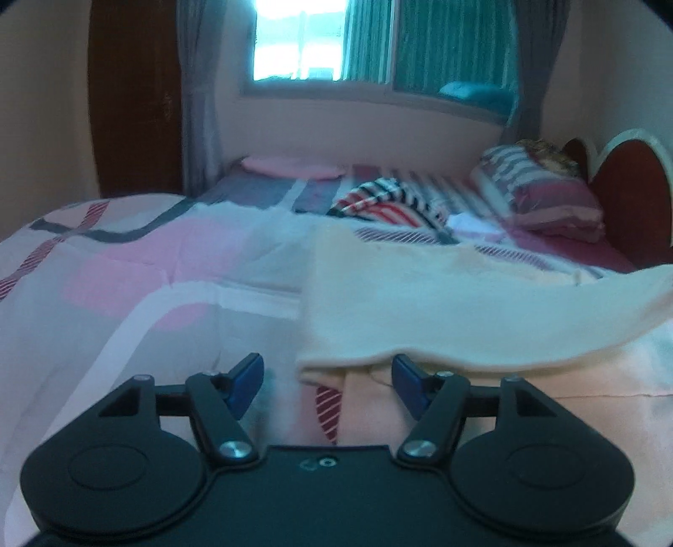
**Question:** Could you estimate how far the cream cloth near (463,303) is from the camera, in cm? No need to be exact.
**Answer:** Somewhere near 23 centimetres.

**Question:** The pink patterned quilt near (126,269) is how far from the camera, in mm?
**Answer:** It's roughly 237 millimetres from the lens.

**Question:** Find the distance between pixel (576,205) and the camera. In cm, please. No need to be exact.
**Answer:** Somewhere near 98 centimetres.

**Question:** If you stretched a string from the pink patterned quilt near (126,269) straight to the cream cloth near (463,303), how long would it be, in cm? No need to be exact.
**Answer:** It comes to 28 centimetres.

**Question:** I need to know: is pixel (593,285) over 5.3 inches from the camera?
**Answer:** yes

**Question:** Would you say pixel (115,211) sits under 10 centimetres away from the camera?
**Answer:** no

